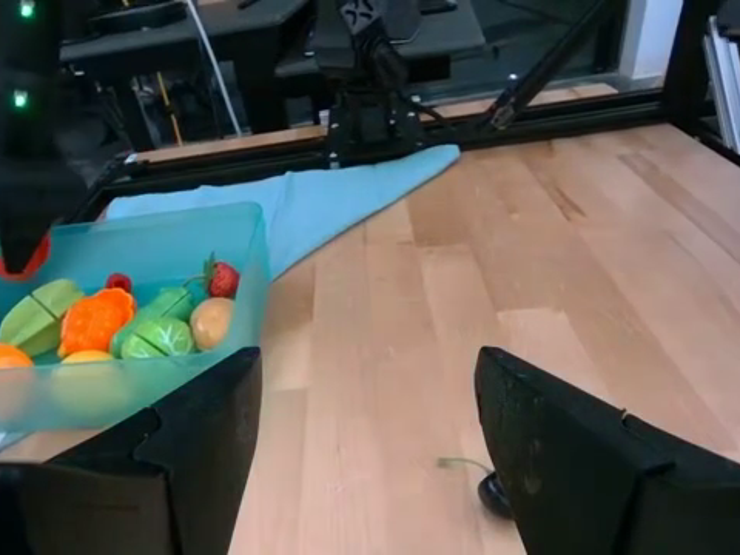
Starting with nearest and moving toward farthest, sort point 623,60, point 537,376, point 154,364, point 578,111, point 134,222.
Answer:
1. point 537,376
2. point 154,364
3. point 134,222
4. point 578,111
5. point 623,60

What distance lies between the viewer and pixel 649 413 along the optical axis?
29.6 centimetres

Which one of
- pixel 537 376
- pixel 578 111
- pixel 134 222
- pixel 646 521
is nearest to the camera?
pixel 646 521

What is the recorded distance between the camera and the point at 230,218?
1.426 ft

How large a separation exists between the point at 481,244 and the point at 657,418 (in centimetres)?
20.5

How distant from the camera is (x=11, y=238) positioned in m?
0.340

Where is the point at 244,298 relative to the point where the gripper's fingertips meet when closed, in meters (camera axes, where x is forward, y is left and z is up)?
(0.225, 0.087, 0.006)

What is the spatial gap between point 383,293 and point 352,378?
0.093 m

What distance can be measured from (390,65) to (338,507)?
46.9 centimetres

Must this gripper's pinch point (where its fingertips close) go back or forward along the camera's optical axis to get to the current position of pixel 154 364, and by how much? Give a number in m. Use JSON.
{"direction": "forward", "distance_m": 0.174}

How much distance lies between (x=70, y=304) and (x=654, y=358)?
42.8 centimetres

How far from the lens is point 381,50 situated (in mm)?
550

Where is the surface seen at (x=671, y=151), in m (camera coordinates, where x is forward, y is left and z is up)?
(0.559, -0.319, 0.134)

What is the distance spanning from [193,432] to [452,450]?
0.806 ft

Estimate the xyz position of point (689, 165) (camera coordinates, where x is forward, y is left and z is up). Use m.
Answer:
(0.529, -0.320, 0.112)

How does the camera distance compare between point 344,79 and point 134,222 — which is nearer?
point 134,222

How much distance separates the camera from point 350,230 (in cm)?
49.9

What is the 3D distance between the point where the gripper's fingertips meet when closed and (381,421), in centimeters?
21.1

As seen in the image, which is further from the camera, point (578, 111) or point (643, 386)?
point (578, 111)

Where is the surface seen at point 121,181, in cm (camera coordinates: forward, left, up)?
(64.0, 33.4, 12.9)

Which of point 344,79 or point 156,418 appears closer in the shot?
point 156,418

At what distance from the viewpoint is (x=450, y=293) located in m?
0.403

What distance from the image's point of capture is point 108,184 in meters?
0.637

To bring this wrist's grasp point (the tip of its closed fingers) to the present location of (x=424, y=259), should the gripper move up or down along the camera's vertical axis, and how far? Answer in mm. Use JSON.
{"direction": "up", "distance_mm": 36}

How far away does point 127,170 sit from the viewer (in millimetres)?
666

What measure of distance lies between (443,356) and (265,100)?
0.704 metres

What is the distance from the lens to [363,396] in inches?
12.86
